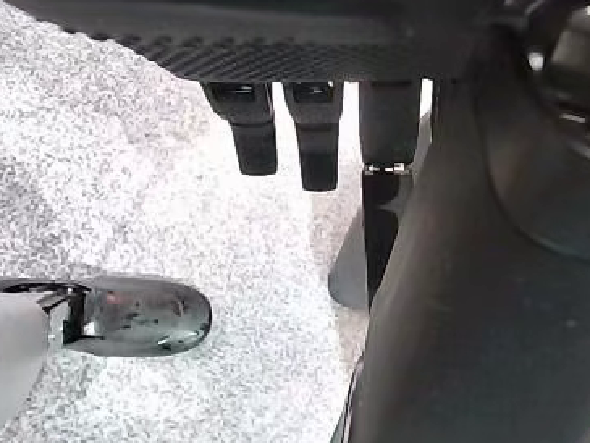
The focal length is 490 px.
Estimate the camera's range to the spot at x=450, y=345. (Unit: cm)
The range from the camera to the spot at x=450, y=345 is 6.3 cm.
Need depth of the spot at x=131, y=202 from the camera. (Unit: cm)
The spot at x=131, y=202 appears at a camera distance of 49.3 cm.
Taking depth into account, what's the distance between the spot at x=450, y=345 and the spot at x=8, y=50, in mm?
In the real scene, the spot at x=450, y=345 and the spot at x=8, y=50 are separated by 548 mm, point to point.
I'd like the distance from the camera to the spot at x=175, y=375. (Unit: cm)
The z-distance from the camera to the spot at x=175, y=375 is 47.2 cm.
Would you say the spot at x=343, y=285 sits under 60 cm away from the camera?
yes
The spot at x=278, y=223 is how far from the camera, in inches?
Along the camera's viewing axis, the spot at x=278, y=223 is 20.6 in out.
